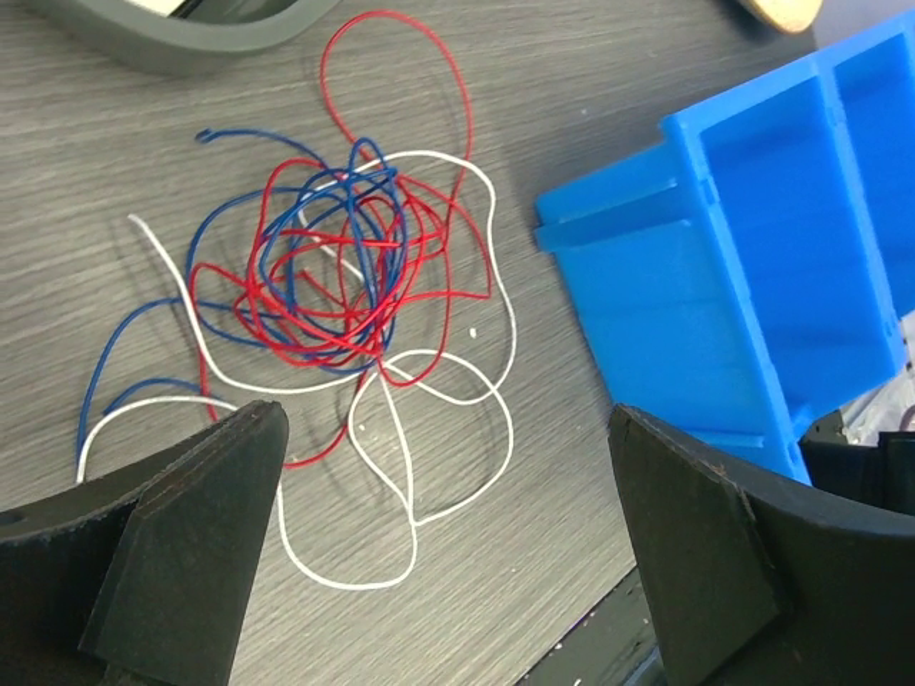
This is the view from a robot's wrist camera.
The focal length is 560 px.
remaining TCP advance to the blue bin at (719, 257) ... 4.2 inches.
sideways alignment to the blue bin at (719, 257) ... Right by 4.7 inches.
